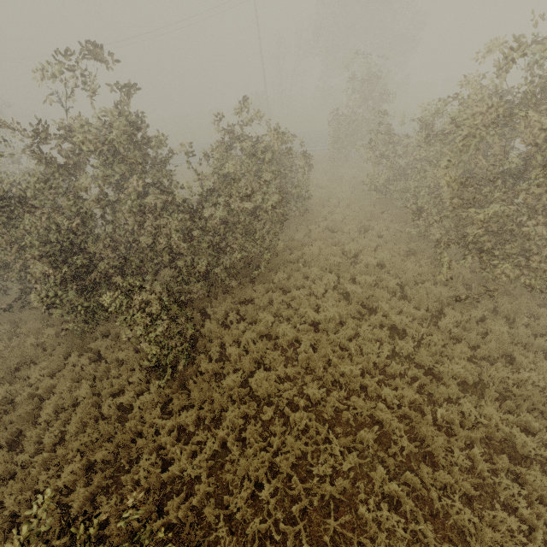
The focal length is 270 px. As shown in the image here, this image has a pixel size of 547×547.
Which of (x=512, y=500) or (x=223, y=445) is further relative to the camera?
(x=223, y=445)

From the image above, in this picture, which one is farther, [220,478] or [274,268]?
[274,268]

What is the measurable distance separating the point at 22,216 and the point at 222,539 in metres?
8.58

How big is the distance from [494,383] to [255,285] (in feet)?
25.6

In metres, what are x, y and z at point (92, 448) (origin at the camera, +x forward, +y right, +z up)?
(6.77, -4.48, -4.33)

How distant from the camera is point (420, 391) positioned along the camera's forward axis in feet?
22.6

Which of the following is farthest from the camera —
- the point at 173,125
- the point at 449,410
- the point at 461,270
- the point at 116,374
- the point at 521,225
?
the point at 173,125

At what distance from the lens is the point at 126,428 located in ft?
22.9

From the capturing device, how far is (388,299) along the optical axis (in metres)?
9.33

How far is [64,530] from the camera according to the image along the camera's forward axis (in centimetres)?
282

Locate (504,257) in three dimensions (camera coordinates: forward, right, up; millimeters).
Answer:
(7086, 5990, 410)

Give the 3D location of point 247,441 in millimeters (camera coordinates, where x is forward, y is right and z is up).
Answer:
(6180, -589, -3795)

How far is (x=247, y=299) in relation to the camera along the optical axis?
1045 cm

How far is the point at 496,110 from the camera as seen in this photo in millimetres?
5898

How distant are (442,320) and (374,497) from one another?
4907mm

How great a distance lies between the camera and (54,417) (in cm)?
773

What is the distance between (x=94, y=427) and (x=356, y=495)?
6345 millimetres

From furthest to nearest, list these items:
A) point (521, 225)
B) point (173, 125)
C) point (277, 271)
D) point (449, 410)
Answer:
1. point (173, 125)
2. point (277, 271)
3. point (521, 225)
4. point (449, 410)

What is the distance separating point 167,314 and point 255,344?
3097 mm
